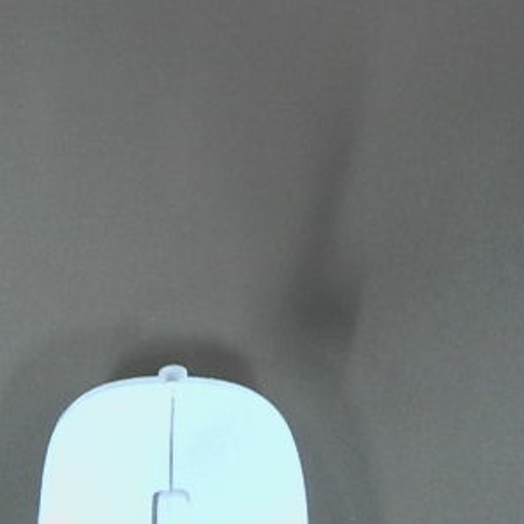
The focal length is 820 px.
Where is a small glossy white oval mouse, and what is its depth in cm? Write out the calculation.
Location: (170, 470)
Opposite edges: (43, 471), (300, 471)
Size in pixels = 300 - 43 = 257 px
True size ≈ 5.6 cm
Depth = focal length · true size / size in pixels = 820 · 5.6 / 257 = 17.9 cm
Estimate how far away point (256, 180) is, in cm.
17.7
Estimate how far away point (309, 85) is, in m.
0.17
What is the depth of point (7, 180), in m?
0.18
